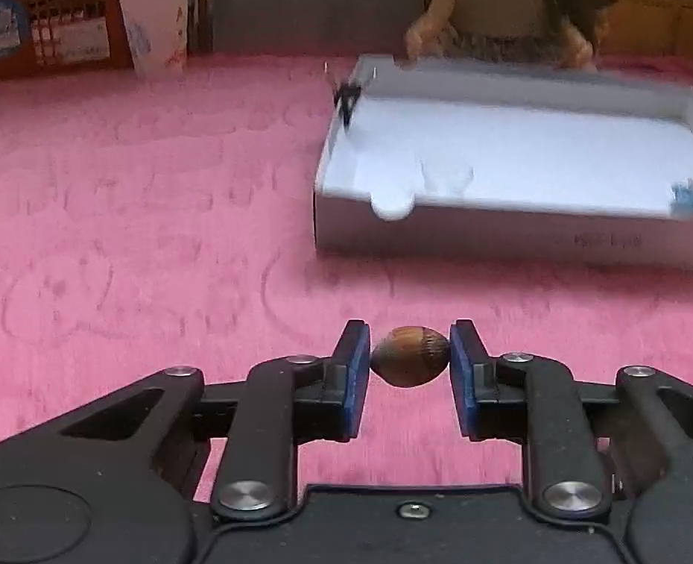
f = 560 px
Compare the depth of the surface at [7, 1] and the surface at [690, 174]; which is closer to the camera?
Answer: surface at [690, 174]
Give me the direct distance from the surface at [7, 1] to the surface at [690, 174]. Answer in m. No need to be exact. Just the number.
Answer: 0.70
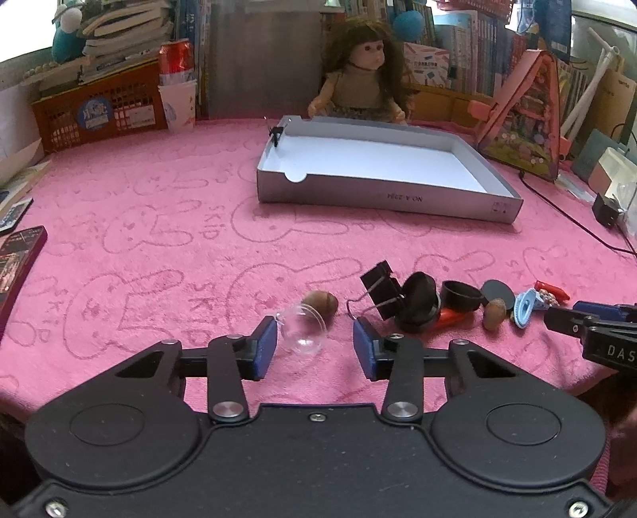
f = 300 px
Compare the depth of the surface at [232, 398] and the surface at [365, 215]; which is closer to the camera?
Answer: surface at [232, 398]
Give me the direct distance from the surface at [215, 471] to the surface at [365, 215]. Answer in m. No need to be exact. Just the number.
Answer: 0.27
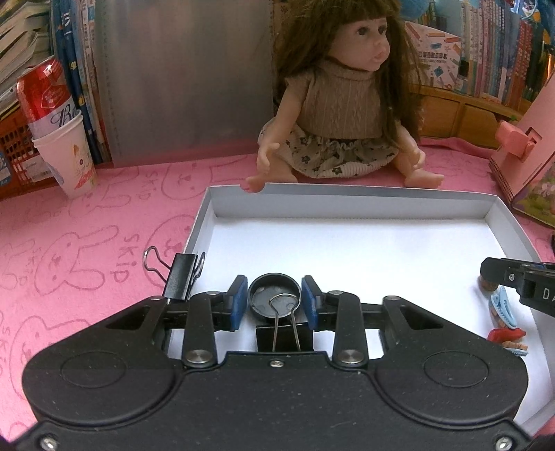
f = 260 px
Compare the depth of the surface at [295, 288] and the surface at [408, 82]; which is closer to the camera?
Answer: surface at [295, 288]
Give me the direct distance from the surface at [408, 82] to the surface at [390, 206]. Answer in m. No need to be exact. Just the number.
Answer: 0.15
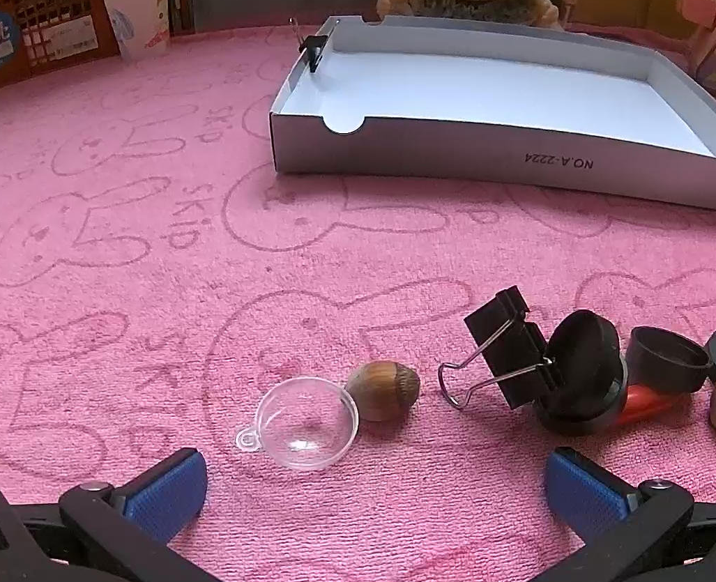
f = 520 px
Compare the depth of the surface at [134, 13] and the surface at [425, 183]; which is closer to the camera?
Answer: surface at [425, 183]
Give me the direct distance from the surface at [67, 251] to the surface at [659, 514]. Answer in m. No need to be exact. Just the number.
Answer: 0.27
